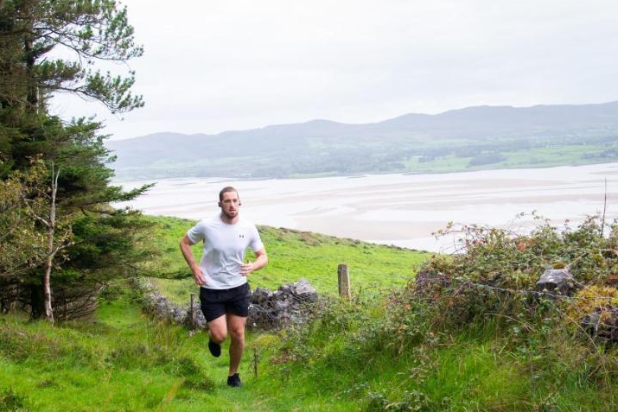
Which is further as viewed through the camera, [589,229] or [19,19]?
[19,19]

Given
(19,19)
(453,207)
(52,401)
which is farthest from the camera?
(453,207)

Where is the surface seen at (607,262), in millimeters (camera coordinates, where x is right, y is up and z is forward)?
(3475, -656, 7113)

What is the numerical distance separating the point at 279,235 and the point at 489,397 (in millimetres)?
39657

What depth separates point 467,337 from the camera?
7310 mm

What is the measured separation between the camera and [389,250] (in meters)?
45.3

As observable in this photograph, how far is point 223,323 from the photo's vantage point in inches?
338

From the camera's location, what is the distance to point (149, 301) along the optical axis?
22.9 meters

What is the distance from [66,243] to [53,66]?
18.2 ft

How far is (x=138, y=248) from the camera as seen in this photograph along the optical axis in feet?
66.4

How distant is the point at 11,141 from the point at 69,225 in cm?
409

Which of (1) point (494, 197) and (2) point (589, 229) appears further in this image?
(1) point (494, 197)

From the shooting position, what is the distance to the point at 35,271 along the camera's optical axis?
16.0 meters

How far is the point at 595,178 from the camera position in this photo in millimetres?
76130

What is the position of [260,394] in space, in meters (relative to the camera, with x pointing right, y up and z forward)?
(-0.65, -2.58, 8.46)

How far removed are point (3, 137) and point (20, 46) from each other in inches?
179

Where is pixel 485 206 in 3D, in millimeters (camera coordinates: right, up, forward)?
(16048, -53, 56452)

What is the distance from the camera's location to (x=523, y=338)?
6458mm

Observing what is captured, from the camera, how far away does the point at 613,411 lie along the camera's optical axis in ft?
16.1

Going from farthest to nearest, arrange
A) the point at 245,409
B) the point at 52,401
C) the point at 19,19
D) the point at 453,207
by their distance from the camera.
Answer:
the point at 453,207 → the point at 19,19 → the point at 245,409 → the point at 52,401

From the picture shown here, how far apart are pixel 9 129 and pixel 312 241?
3049 cm

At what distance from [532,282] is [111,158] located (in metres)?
16.2

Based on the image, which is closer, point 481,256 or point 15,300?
point 481,256
